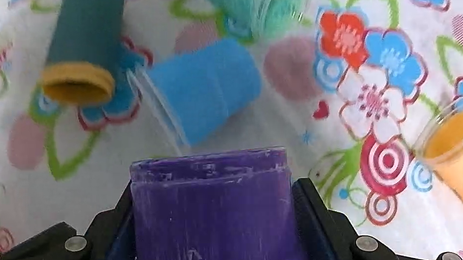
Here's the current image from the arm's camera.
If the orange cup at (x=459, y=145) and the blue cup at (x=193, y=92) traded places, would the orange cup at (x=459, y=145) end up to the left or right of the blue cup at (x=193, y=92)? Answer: left
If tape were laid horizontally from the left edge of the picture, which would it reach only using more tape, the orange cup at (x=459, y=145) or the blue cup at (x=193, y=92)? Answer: the orange cup
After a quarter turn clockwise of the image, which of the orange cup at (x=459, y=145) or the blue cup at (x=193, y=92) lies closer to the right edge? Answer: the blue cup
